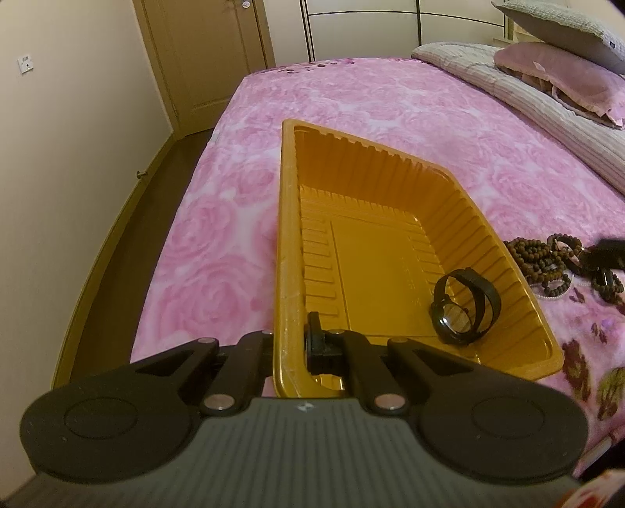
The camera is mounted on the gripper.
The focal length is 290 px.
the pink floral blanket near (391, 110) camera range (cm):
62
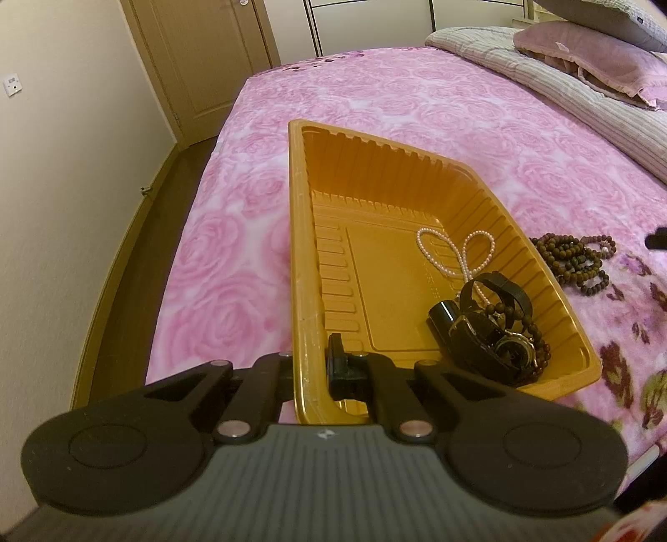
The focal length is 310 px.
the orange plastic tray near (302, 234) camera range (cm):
15
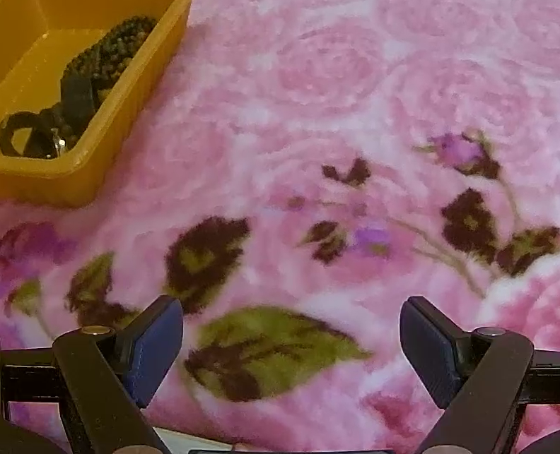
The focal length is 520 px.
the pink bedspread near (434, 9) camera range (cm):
42
